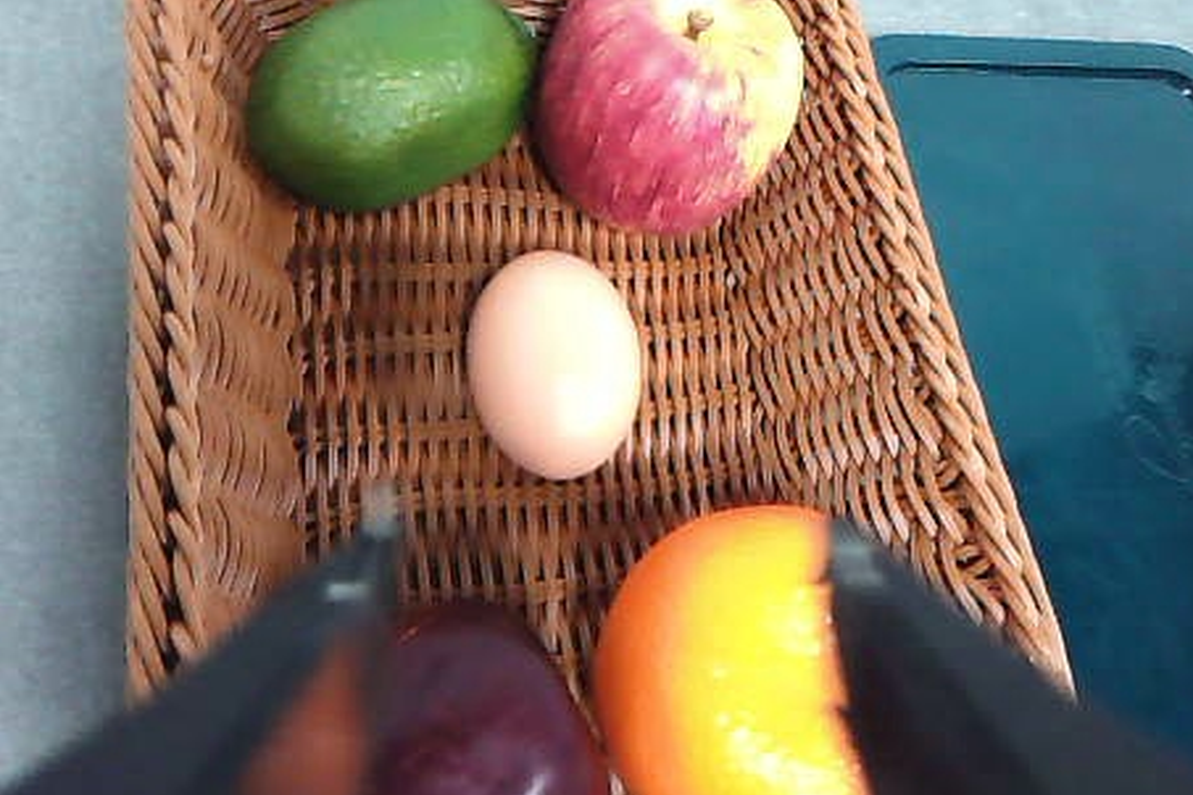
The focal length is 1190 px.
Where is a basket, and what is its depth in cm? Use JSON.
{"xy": [298, 333], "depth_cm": 31.3}
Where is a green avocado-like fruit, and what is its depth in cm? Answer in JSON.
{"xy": [396, 90], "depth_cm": 29.4}
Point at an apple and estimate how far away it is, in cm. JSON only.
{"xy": [672, 69], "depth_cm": 29.9}
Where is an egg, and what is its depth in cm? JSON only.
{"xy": [554, 340], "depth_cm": 29.1}
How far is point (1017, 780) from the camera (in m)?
0.079
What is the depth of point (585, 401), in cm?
28.8
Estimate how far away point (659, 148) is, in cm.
30.5
